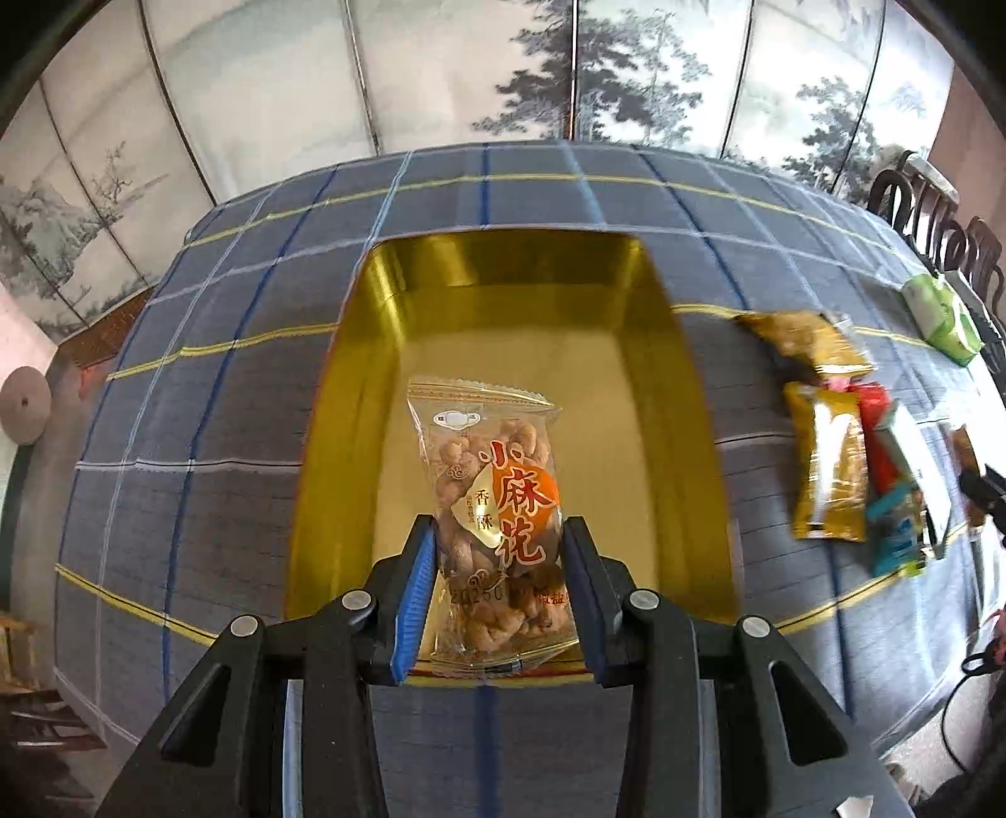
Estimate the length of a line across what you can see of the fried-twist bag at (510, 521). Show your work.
True size ≈ 3.7 cm
Opposite edges: (437, 529), (561, 517)
Apparent size = √((561 − 437)² + (529 − 517)²) = 125 px
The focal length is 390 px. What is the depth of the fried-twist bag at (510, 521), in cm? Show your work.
Depth = focal length × true size ÷ apparent size = 390 × 3.7 ÷ 125 = 11.5 cm
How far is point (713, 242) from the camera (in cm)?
29.8
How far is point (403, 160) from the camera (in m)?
0.41
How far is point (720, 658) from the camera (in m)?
0.06
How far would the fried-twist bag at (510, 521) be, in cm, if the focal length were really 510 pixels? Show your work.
Depth = focal length × true size ÷ apparent size = 510 × 3.7 ÷ 125 = 15.1 cm
